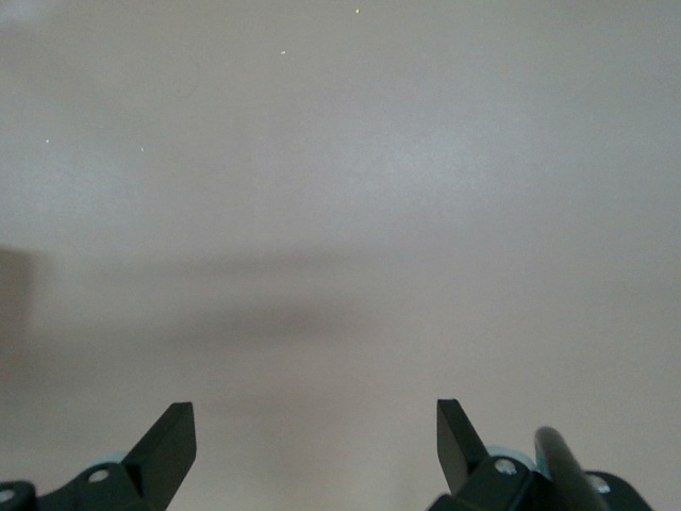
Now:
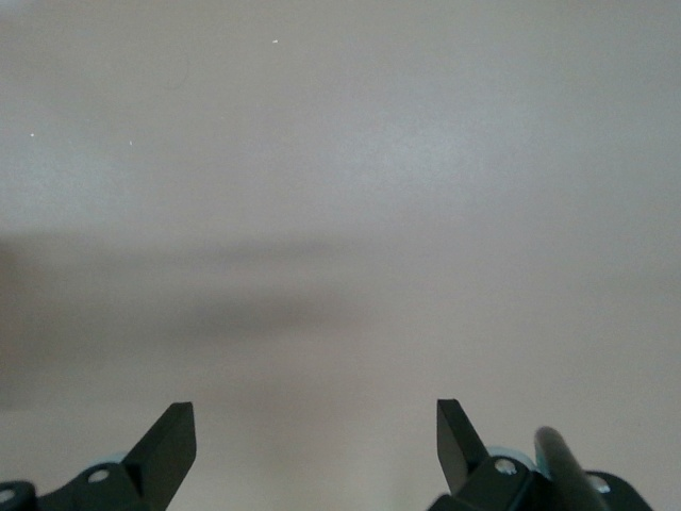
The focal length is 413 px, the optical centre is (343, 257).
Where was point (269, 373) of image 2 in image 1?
[274, 375]
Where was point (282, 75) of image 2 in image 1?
[290, 84]
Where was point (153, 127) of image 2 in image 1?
[165, 134]
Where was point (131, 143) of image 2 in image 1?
[143, 149]
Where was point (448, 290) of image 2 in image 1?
[450, 294]
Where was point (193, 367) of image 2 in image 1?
[199, 369]
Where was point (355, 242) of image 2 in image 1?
[360, 246]
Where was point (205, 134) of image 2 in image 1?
[215, 141]
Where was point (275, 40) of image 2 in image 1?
[283, 52]
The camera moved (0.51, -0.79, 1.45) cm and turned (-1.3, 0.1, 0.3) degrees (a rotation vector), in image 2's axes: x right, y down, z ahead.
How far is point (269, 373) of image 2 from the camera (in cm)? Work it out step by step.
Match in image 1: (274, 375)
Lens distortion: small
Corrected for the turn = (274, 375) rotated by (1.3, -0.1, -0.3) degrees = (274, 365)
Parallax in y = 365 - 373 = -8 px, too small to triangulate
Depth ≈ 61.2 cm
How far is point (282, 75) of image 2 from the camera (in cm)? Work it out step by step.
Match in image 1: (290, 84)
Lens distortion: small
Corrected for the turn = (290, 84) rotated by (1.3, -0.1, -0.3) degrees = (288, 73)
Parallax in x = 288 - 282 = 6 px, too small to triangulate
Depth ≈ 55.0 cm
